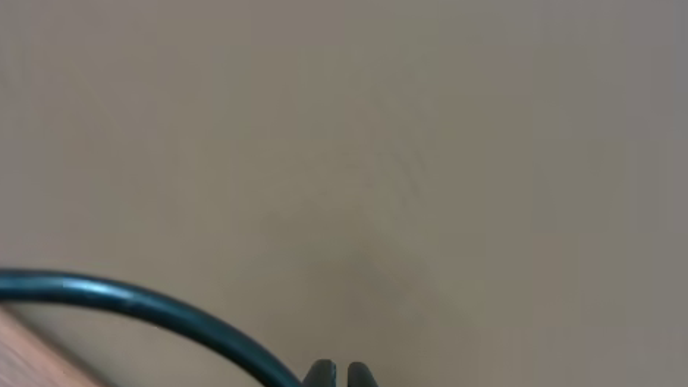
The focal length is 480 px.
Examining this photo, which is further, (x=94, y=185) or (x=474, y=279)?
(x=94, y=185)

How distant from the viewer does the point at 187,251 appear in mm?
185

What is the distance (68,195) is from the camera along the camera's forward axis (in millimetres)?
190

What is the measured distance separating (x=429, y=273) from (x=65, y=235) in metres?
0.151

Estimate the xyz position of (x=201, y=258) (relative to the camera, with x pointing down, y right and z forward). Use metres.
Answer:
(0.025, -0.055, 0.184)

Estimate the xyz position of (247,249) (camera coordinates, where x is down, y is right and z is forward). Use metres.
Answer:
(0.021, -0.036, 0.177)

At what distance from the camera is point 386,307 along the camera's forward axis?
0.171 metres

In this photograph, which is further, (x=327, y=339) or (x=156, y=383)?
(x=156, y=383)

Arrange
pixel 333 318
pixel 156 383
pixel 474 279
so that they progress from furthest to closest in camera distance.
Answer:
1. pixel 156 383
2. pixel 333 318
3. pixel 474 279

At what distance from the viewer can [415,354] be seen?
17.6 cm

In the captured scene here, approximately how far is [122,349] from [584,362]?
20.4 cm

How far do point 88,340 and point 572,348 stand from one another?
0.219 m

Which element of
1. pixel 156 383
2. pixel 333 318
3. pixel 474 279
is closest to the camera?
pixel 474 279

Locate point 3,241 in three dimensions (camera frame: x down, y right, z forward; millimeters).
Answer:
(22, -154, 212)

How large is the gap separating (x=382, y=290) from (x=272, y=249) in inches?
1.68

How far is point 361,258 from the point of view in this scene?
0.545 feet

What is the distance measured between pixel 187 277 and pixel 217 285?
1.3 centimetres

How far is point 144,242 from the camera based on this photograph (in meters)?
0.189

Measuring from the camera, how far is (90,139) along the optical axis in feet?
0.581

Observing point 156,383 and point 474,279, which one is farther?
point 156,383

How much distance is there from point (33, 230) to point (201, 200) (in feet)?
0.289

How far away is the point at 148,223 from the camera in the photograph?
0.184m

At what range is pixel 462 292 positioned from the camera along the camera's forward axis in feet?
0.529
